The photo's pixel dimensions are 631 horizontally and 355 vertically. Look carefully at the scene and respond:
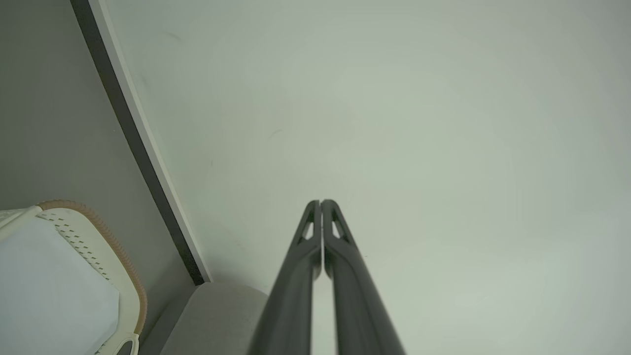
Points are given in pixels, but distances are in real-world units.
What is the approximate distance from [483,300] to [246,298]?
81.3 centimetres

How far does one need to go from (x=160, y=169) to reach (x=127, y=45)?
286 mm

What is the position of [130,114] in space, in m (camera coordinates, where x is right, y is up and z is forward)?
(-0.437, 0.174, 0.548)

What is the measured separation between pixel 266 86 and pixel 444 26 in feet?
1.20

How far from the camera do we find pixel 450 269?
76.3 cm

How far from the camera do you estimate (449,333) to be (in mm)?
948

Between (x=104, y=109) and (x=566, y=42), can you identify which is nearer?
(x=566, y=42)

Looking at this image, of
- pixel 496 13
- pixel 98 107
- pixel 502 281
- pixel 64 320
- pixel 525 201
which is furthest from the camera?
pixel 502 281

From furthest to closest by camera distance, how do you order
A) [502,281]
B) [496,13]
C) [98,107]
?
[502,281] > [98,107] > [496,13]

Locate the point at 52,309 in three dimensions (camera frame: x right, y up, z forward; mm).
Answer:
(-406, -188, 341)

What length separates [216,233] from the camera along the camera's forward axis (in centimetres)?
73.9

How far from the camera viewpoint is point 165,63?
495 mm

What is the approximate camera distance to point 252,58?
48.4 cm

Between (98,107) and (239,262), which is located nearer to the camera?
(98,107)

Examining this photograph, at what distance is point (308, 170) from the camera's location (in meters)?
0.61

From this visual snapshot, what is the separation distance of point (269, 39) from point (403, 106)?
1.012ft

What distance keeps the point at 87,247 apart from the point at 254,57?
45.9 centimetres

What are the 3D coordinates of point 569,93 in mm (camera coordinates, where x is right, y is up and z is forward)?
(535, 199, 477)

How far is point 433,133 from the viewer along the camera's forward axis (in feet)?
1.79

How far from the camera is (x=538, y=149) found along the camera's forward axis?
0.54 m

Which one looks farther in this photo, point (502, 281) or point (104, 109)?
point (502, 281)

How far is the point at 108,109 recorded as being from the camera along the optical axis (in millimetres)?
535

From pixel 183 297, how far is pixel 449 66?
2.912ft
